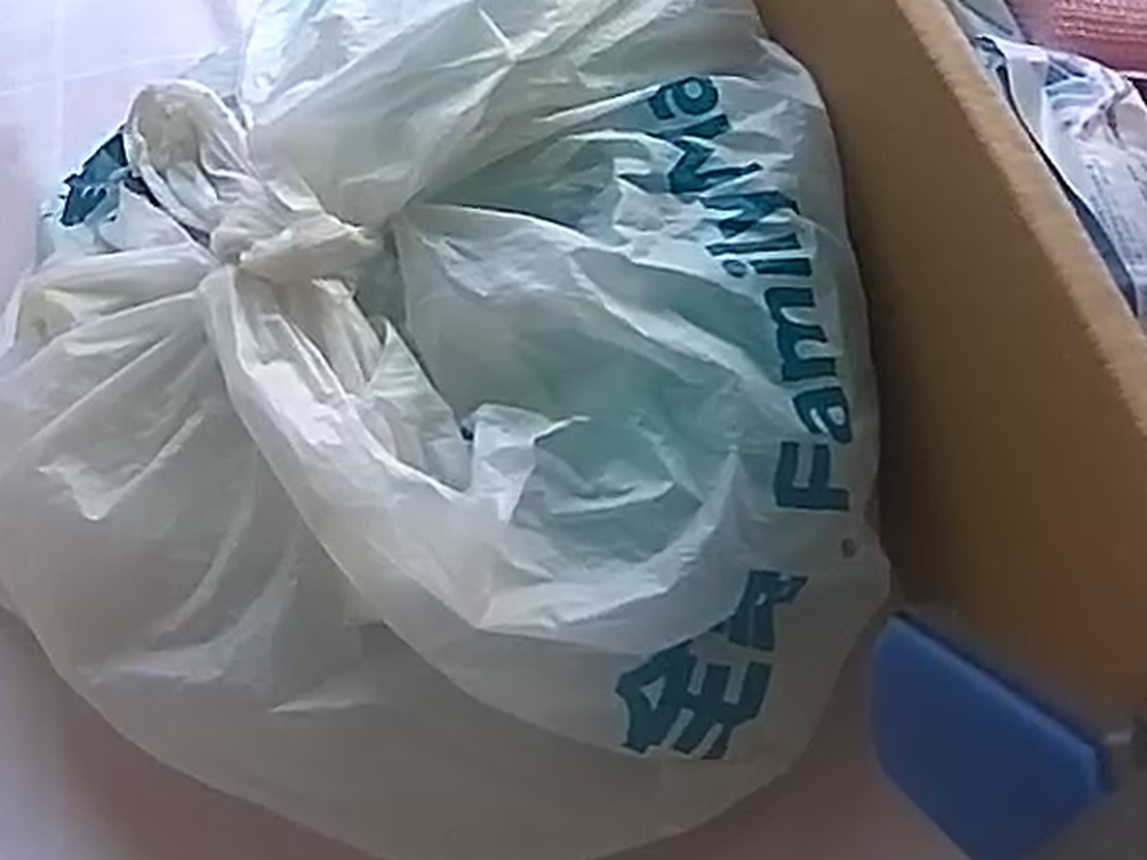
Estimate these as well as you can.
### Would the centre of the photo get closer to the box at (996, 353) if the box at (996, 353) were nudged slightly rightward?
no

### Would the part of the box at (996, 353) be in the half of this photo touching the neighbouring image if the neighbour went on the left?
no

